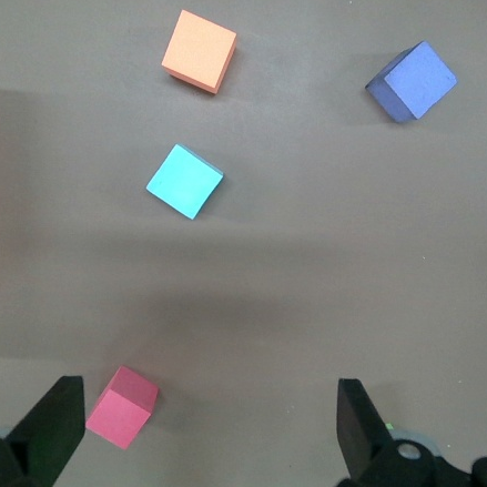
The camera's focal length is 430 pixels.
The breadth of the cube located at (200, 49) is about 2.5 in.
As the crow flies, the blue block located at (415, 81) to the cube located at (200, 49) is 9.0 in.
